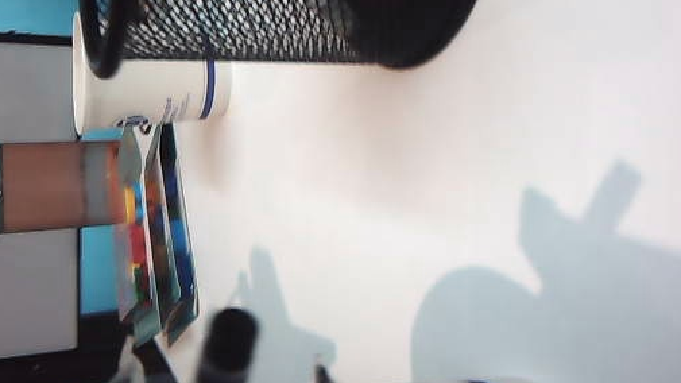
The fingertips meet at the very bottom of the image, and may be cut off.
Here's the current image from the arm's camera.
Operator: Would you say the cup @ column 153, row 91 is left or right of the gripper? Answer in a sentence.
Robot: To grasp the cup @ column 153, row 91, the jaws have to slide left.
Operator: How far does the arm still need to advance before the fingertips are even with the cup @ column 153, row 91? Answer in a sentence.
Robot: The approach-axis offset between the TCP and the cup @ column 153, row 91 is 247mm.
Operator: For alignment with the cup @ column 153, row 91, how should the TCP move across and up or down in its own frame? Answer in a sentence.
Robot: The alignment correction needed for the cup @ column 153, row 91 in the tool frame is 70mm to the left and 79mm down.
